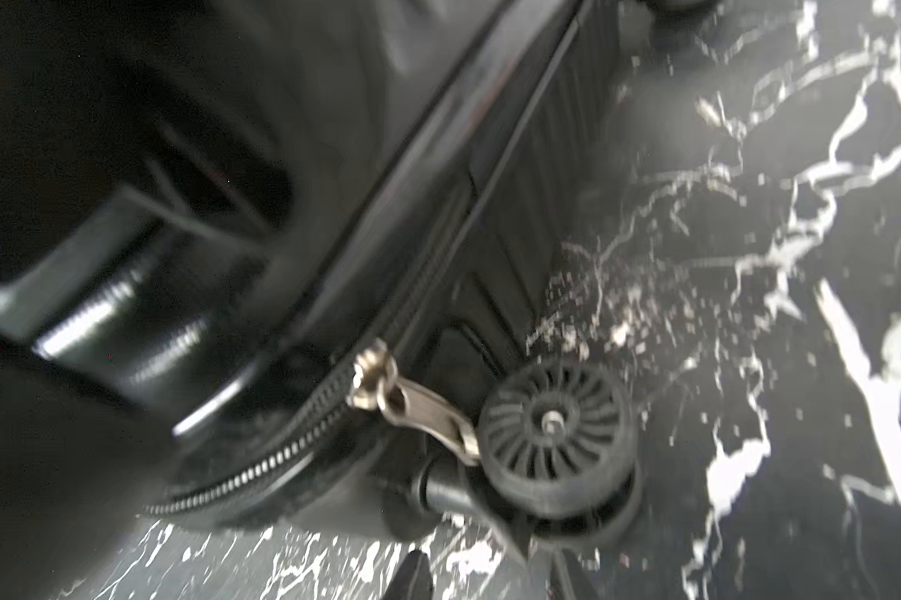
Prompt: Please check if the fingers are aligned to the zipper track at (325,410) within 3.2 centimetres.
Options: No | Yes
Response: No

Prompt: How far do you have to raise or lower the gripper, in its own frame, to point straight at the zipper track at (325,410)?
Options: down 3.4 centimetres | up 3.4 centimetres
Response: up 3.4 centimetres

